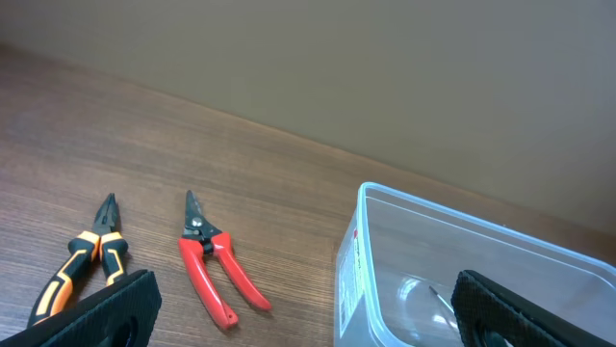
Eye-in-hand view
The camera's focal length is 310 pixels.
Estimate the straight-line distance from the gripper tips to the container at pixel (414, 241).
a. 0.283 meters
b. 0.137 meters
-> a
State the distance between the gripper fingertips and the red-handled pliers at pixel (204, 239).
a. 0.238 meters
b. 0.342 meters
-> a
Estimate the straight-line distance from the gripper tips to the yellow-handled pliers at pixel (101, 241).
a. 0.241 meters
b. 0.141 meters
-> a
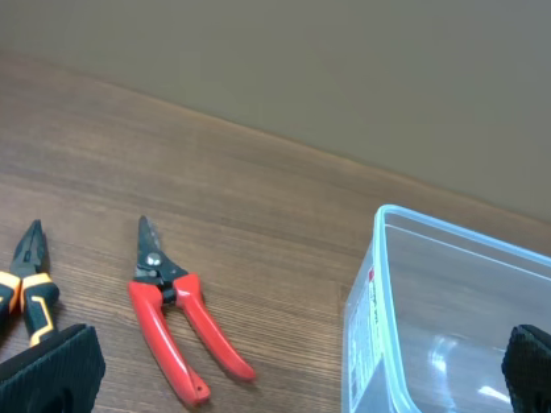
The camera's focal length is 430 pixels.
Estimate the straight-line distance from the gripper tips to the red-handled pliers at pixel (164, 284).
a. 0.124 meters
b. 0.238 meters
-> b
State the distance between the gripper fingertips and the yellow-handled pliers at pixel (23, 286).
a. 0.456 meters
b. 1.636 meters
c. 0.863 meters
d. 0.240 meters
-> d
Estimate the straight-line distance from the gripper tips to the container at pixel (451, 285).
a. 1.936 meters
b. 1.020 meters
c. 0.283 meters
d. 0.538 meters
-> c
